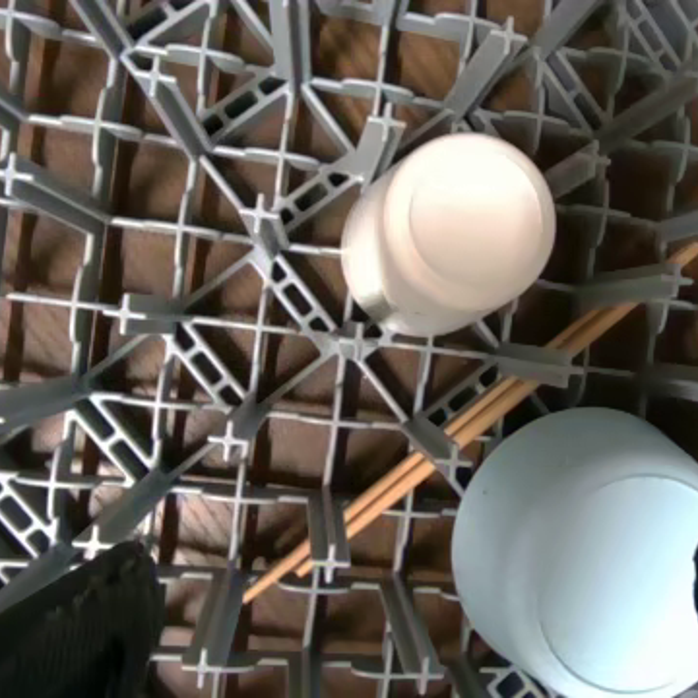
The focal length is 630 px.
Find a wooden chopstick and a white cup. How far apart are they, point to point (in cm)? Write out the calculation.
Wooden chopstick: at (510, 390), depth ≈ 29.1 cm
White cup: at (448, 229), depth ≈ 20.1 cm
Gap across the image ≈ 6.6 cm
Depth gap = 29.1 - 20.1 = 9.0 cm
Total distance = √(gap across the image² + depth gap²) = √(6.6² + 9.0²) = 11.2 cm
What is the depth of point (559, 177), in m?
0.264
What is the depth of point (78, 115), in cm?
27.8
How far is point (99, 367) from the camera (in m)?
0.274
